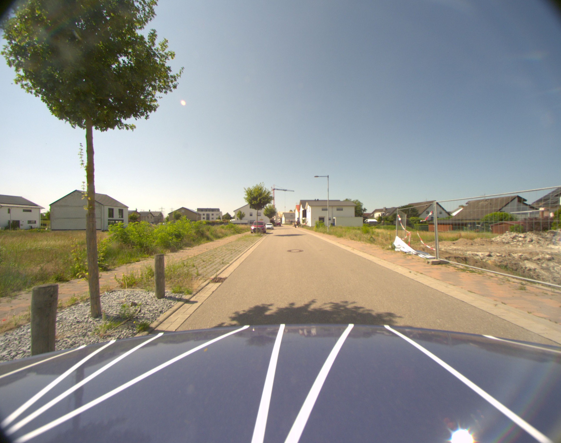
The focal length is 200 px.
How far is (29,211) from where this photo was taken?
55.0 meters

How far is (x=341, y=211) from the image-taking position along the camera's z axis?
5442cm

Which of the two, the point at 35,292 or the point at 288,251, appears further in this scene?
the point at 288,251

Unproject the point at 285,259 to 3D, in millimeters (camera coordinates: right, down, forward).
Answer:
(218, 1676, 8885)

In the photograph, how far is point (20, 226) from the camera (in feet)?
168

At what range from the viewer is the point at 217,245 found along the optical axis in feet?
45.7

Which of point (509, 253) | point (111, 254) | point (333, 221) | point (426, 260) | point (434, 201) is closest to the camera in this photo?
point (426, 260)

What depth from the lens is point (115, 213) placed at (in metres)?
52.3

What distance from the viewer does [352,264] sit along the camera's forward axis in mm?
7529

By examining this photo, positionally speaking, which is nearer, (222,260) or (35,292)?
(35,292)

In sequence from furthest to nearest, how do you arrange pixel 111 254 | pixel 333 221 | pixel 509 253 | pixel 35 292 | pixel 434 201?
pixel 434 201 > pixel 333 221 > pixel 509 253 > pixel 111 254 > pixel 35 292

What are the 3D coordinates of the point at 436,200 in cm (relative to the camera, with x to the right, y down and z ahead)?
(6023, -822, 7759)

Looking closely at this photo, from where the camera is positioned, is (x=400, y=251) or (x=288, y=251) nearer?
(x=400, y=251)

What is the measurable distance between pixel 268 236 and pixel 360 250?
13.3m

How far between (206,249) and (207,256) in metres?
2.16

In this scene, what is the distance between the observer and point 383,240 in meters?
13.6

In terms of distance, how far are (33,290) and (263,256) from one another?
700 cm

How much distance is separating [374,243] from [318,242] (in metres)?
4.13

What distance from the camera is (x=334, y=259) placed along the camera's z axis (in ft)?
28.2

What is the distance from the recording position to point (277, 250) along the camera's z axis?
11905 mm

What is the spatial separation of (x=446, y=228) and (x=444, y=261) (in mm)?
44552

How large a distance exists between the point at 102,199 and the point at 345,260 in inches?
2555

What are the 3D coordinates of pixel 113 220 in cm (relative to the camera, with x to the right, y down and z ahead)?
(-4225, -26, 5199)
